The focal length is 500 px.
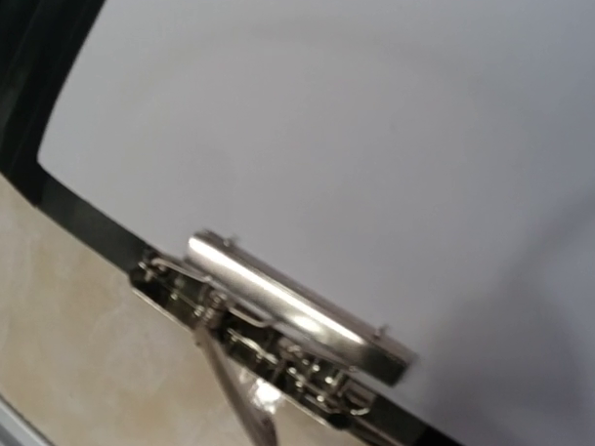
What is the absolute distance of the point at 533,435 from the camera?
12.1 cm

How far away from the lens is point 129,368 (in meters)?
0.157

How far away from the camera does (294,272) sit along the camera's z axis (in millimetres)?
138

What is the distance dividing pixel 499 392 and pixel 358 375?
0.038 m

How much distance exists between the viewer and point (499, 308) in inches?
4.85

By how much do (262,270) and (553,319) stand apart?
0.080 metres

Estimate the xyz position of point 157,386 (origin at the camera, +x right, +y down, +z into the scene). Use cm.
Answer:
(-4.5, 5.3, 15.3)

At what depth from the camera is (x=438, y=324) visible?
12.7 cm

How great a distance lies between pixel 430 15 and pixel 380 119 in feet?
0.106

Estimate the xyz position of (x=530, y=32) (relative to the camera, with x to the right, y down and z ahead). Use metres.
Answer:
(0.062, -0.050, 0.121)

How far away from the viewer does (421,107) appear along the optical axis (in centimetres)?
12.8

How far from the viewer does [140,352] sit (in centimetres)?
15.5

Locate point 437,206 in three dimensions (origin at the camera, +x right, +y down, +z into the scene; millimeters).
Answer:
(36, -4, 127)

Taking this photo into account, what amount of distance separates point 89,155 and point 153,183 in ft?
0.091

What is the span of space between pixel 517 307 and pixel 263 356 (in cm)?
7.1

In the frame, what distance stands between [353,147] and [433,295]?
1.76 inches

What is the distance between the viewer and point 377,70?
131 millimetres

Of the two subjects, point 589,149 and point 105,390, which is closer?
point 589,149

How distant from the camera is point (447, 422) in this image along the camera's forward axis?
4.98 inches
